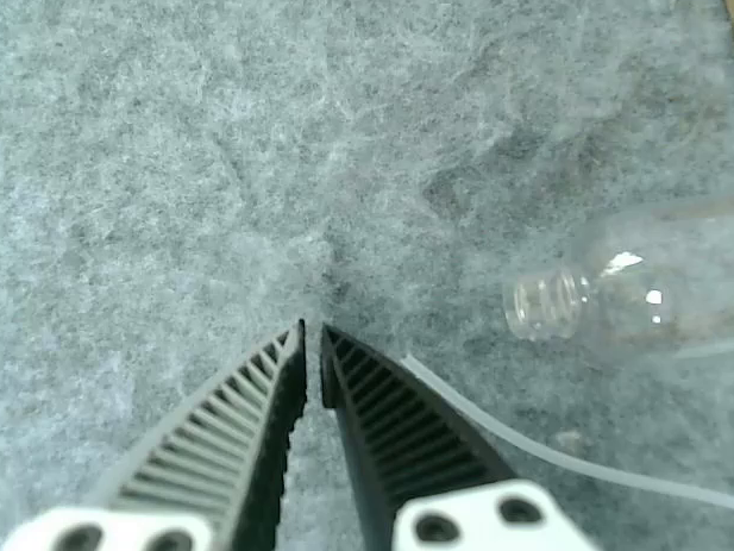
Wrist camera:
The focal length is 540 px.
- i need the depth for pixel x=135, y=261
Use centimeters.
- About 16.3 cm.
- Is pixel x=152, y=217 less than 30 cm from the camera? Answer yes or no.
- Yes
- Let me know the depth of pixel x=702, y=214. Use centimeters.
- It's 15.7 cm away.
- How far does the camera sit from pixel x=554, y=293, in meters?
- Roughly 0.161 m.
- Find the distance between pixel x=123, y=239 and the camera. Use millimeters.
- Approximately 163 mm.
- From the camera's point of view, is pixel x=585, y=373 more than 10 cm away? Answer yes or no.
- Yes
